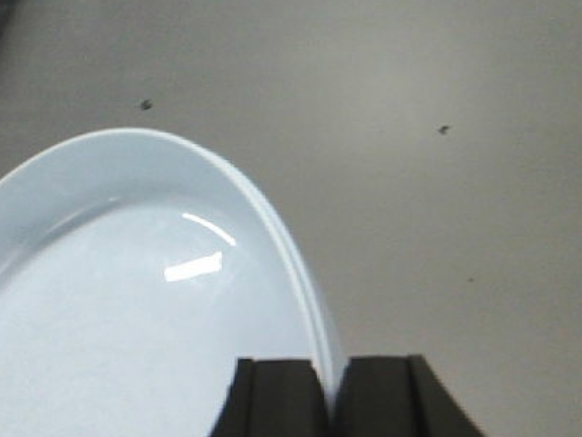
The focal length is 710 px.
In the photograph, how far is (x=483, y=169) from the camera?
4.661 ft

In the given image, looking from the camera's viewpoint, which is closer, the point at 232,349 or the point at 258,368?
the point at 258,368

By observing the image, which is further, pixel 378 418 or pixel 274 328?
pixel 274 328

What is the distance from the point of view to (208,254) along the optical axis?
0.609 feet

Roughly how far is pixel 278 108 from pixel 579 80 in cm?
66.1

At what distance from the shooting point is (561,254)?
3.959 feet

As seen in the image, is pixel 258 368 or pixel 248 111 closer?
pixel 258 368

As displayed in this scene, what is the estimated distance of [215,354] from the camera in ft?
0.595

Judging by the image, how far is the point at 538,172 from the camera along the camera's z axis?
137.3cm

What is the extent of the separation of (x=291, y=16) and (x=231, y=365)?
1.755 metres

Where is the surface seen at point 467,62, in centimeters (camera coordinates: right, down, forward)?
(39.9, -35.2, 159.2)

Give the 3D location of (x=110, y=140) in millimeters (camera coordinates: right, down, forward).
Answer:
(-48, -21, 194)

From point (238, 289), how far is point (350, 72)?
1553 mm

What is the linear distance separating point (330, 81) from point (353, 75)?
56 mm

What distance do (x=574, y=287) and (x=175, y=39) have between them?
4.069 ft

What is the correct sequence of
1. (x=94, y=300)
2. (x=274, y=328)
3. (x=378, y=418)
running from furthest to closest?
(x=94, y=300)
(x=274, y=328)
(x=378, y=418)

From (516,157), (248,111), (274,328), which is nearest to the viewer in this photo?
(274,328)

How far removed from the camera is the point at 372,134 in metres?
1.555

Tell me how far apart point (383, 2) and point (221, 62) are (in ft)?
1.433

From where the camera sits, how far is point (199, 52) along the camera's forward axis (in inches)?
72.73

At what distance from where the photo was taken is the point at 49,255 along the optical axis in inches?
8.86

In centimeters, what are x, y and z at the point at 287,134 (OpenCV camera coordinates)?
(-0.7, -18.8, 160.3)

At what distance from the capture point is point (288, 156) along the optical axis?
153.0 centimetres
